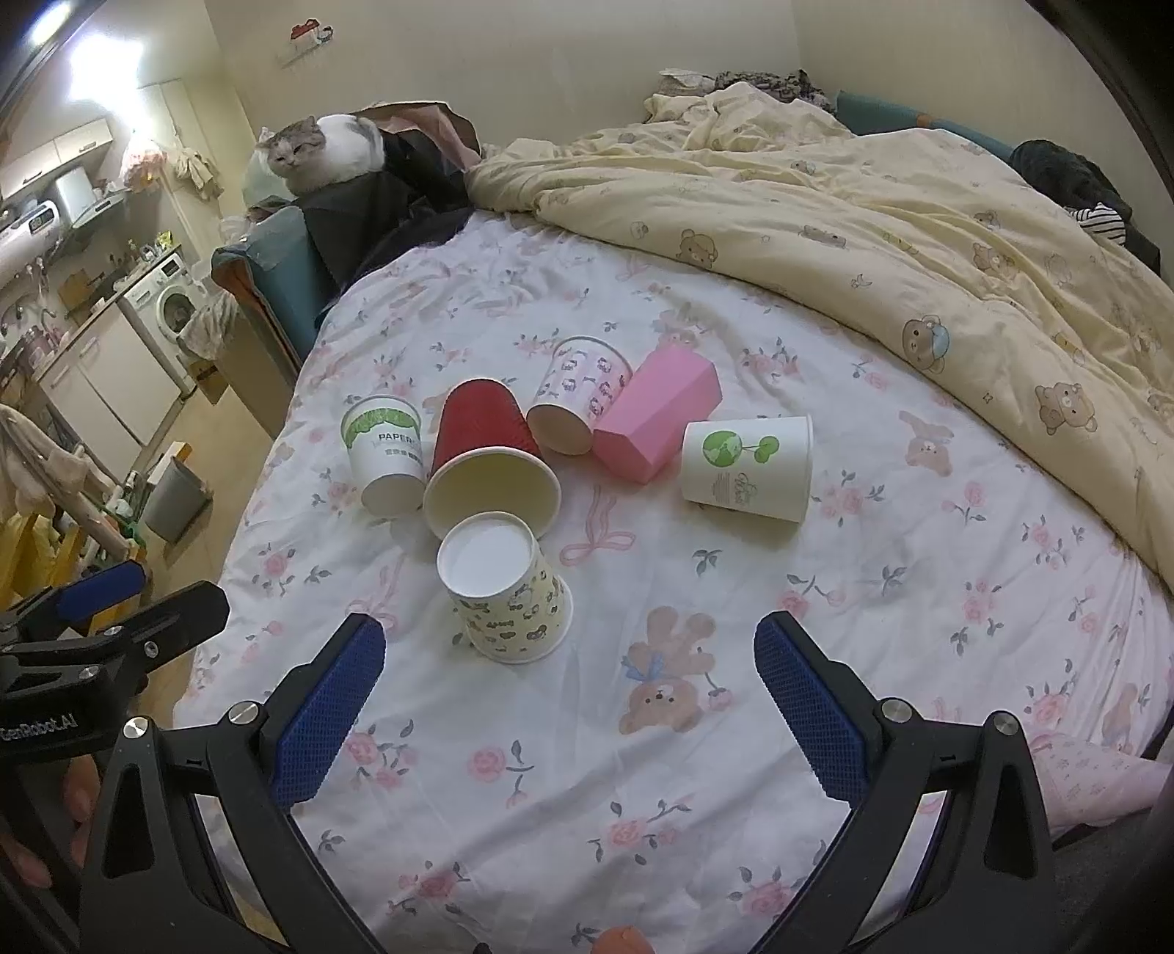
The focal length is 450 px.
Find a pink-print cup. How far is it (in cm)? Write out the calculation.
Pixel: (588, 372)
Opposite edges: (543, 376), (604, 411)
Apparent span = √((604 - 543)² + (411 - 376)²) = 70 px
True span ≈ 5.2 cm
Distance = focal length × true span / apparent span = 450 × 5.2 / 70 = 33.4 cm
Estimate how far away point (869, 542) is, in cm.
24.5
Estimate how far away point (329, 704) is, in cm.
7.8
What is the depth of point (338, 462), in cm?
38.4
